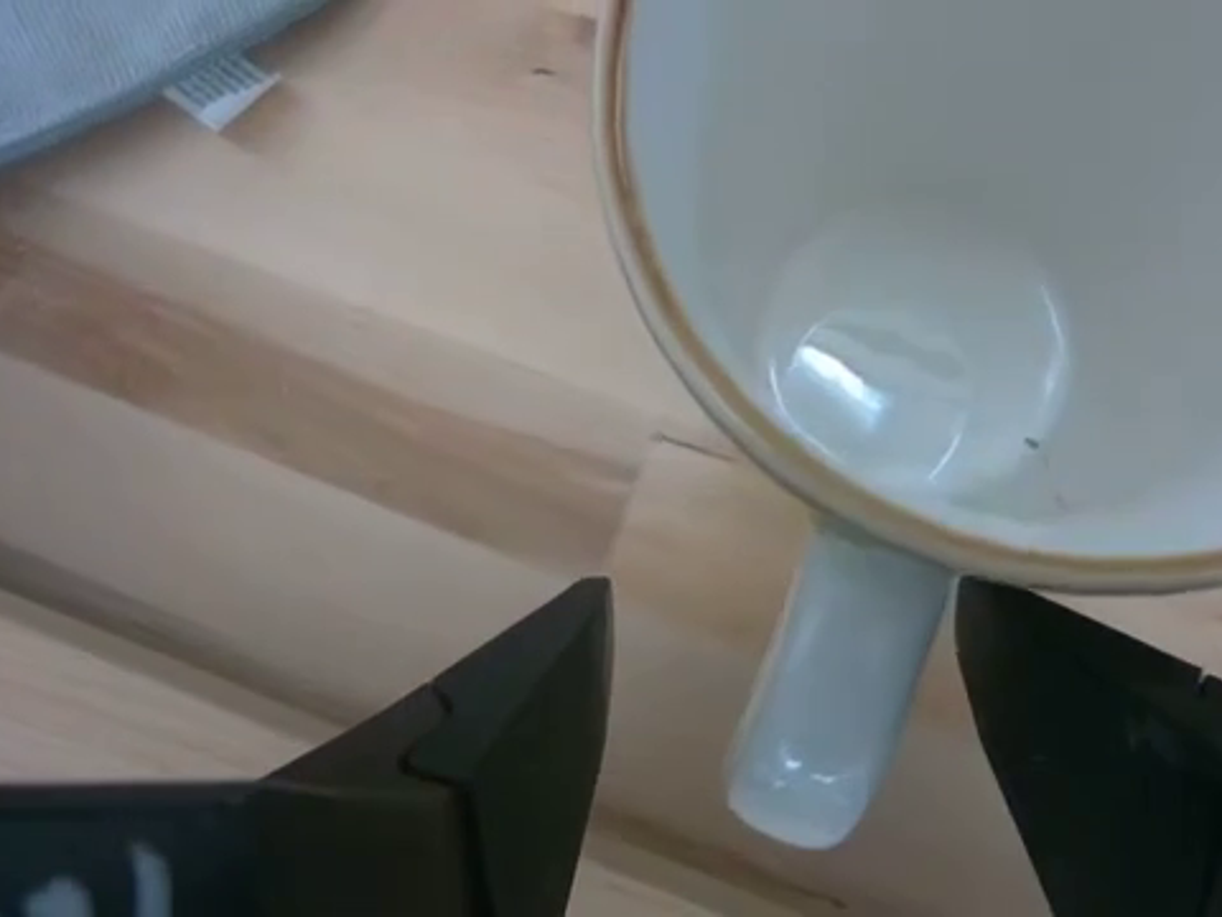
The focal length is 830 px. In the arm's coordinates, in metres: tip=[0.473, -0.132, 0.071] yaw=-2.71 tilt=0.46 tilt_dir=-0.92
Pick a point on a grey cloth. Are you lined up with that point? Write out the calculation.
Grey cloth: at (16, 72)
Going straight down, the gripper lands at: (789, 575)
Offset right in the picture ≈ -0.191 m
Offset up in the picture ≈ 0.123 m
Picture right, in the arm's axes = (cos(yaw), sin(yaw)) = (cos(-2.71), sin(-2.71)) = (-0.908, -0.418)
Picture up, in the arm's axes = (-sin(yaw), cos(yaw)) = (0.418, -0.908)
Move = offset right * picture right + offset up * picture up = -0.191 * (-0.908, -0.418) + 0.123 * (0.418, -0.908) = (0.225, -0.032) m
Target = tip + move = (0.473, -0.132) + (0.225, -0.032) = (0.698, -0.164) m
Distance to move = sqrt(0.225^2 + (-0.032)^2) = 0.227 m
Lined up (within 0.02 m)? 0.227 >= 0.02, so no
